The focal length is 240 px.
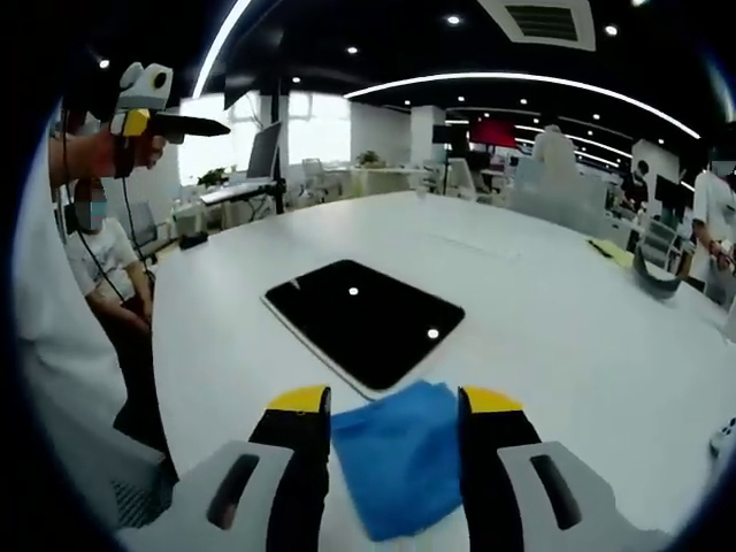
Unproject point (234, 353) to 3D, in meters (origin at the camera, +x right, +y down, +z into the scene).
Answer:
(-0.157, 0.075, 0.214)

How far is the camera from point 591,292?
0.323 metres

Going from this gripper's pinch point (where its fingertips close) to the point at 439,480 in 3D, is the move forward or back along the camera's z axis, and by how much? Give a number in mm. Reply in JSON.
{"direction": "back", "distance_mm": 18}

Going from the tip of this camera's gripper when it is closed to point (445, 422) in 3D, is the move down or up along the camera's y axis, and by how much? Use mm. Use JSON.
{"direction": "down", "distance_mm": 41}

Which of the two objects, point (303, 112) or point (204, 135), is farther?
point (303, 112)

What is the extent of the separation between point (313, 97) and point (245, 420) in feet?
19.533

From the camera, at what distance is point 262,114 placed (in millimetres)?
3540

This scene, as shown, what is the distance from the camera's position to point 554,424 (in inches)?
5.46

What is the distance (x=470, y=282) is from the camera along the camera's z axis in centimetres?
35.4

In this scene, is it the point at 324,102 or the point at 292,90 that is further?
the point at 324,102

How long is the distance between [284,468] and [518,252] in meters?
0.553

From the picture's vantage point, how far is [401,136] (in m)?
6.038

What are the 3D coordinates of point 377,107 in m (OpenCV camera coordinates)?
(-0.136, -4.643, 5.206)

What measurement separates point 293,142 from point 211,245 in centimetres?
492.6

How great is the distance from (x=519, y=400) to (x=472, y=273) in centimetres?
24.4

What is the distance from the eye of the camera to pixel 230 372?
193 millimetres

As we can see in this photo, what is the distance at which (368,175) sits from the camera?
362.5 centimetres

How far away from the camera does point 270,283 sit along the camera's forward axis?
13.68 inches

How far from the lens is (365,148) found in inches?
214.33

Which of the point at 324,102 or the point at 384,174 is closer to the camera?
the point at 384,174

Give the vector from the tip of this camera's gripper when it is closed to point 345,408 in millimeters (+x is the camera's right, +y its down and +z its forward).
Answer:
(-41, 44, 44)

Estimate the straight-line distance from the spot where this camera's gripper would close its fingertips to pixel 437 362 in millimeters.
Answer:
99

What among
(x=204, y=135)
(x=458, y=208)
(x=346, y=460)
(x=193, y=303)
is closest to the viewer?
(x=346, y=460)

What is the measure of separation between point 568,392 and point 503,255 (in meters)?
0.338

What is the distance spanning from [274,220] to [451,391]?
0.725 m

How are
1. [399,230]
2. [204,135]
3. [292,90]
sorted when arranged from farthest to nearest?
[292,90] > [399,230] > [204,135]

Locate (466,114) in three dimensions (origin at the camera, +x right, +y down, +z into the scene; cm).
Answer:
(236.6, -478.5, 538.2)
